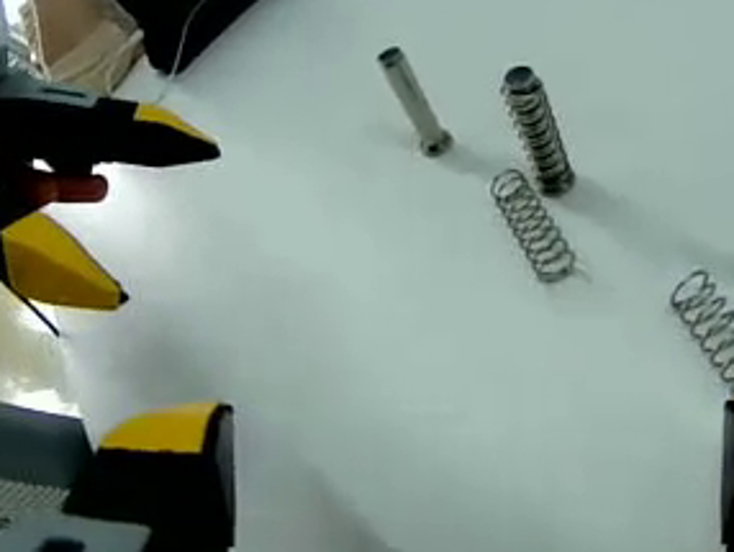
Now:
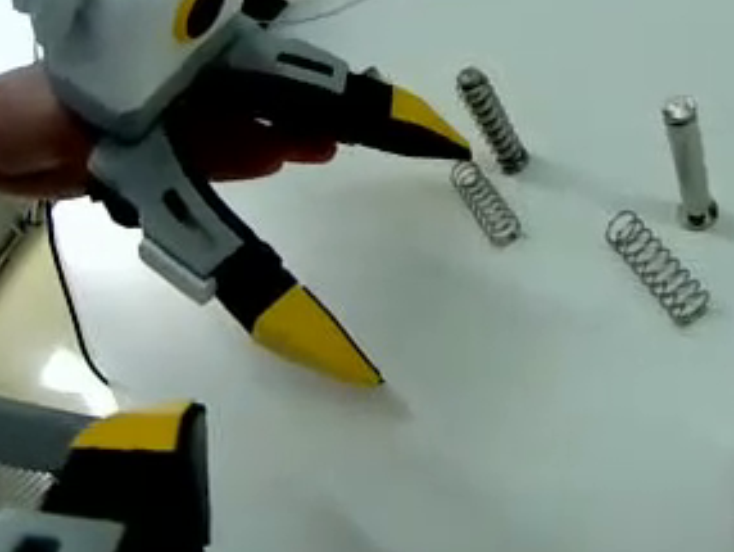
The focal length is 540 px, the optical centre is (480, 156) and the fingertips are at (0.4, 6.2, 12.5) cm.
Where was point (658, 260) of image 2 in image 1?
[725, 331]
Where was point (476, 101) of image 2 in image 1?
[524, 109]
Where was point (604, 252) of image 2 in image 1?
[663, 311]
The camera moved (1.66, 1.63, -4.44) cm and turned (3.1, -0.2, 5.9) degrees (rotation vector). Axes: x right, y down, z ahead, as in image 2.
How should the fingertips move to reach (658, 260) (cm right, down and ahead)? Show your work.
Same point in image 1: (725, 331)
Lens distortion: too large to triangulate
Depth by eye: about 18.7 cm
Right of the camera: about 6.5 cm
Down from the camera: about 3.8 cm
Offset = (right, down, depth) - fingertips = (6.5, 3.8, 18.7) - (0.4, 6.2, 12.5) = (6.1, -2.4, 6.2) cm
Between the fingers? no
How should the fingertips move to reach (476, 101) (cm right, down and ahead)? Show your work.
Same point in image 1: (524, 109)
Lens distortion: small
Without the rotation = (524, 109) rotated by (-3.1, 0.2, -5.9) degrees = (522, 134)
Parallax in x = 522 - 476 = 46 px
Pixels from centre = 522 - 480 = 42 px
Depth = (focal length * move right - pixels from centre * move ahead) / parallax = (540 * 1.66 - 42 * (-4.44)) / 46 = (896.4 - (-186.48)) / 46 = 1082.88 / 46 = 23.5 cm
Right of the camera = (x - centre x) * depth / focal length = (476 - 480) * 23.5 / 540 = -0.2 cm
Down from the camera = (y - centre y) * depth / focal length = (101 - 156) * 23.5 / 540 = -2.4 cm
Offset = (right, down, depth) - fingertips = (-0.2, -2.4, 23.5) - (0.4, 6.2, 12.5) = (-0.6, -8.6, 11.0) cm
Between the fingers? no
